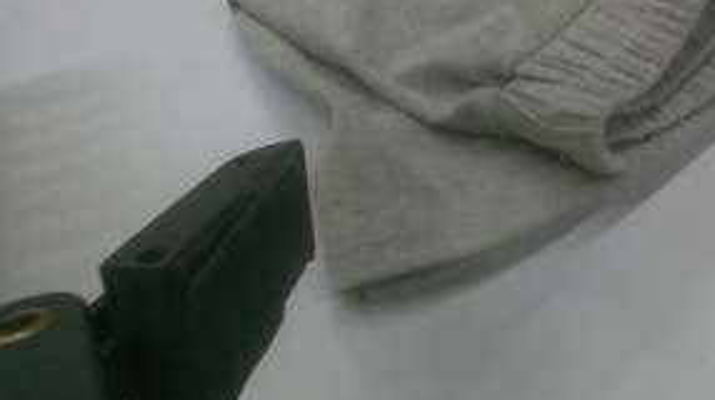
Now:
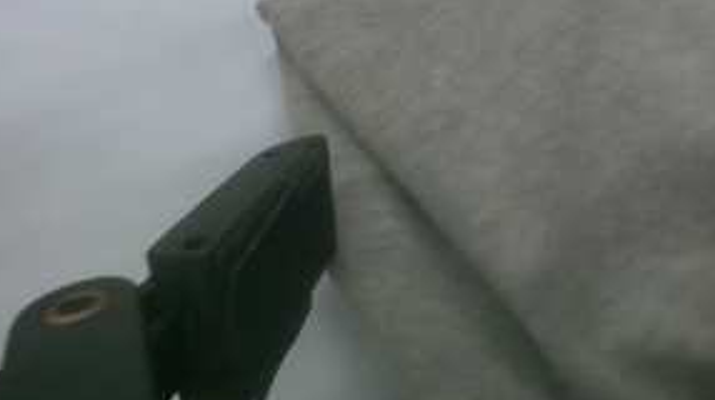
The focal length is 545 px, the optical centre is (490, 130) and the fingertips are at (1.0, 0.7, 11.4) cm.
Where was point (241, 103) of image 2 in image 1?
[214, 44]
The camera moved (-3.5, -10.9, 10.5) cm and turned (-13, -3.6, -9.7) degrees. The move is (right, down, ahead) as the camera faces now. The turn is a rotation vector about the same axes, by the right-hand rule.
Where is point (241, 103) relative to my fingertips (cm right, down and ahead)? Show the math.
Same point in image 1: (214, 44)
Lens distortion: small
With the camera's turn undone = (214, 44) rotated by (13, 3.6, 9.7) degrees = (267, -131)
Disparity in y = -131 − 103 = -234 px
Pixels from centre = -131 − 130 = -261 px
Depth = (focal length × move down − pixels from centre × move ahead) ÷ disparity = (545 × (-10.9) − (-261) × 10.5) ÷ (-234) = (-5940.5 − (-2740.5)) ÷ (-234) = -3200 ÷ (-234) = 13.7 cm
Right of the camera = (x − centre x) × depth ÷ focal length = (241 − 490) × 13.7 ÷ 545 = -6.3 cm
Down from the camera = (y − centre y) × depth ÷ focal length = (103 − 130) × 13.7 ÷ 545 = -0.7 cm
Offset = (right, down, depth) − fingertips = (-6.3, -0.7, 13.7) − (1.0, 0.7, 11.4) = (-7.3, -1.4, 2.3) cm
Would closing now pinch that exact spot? no
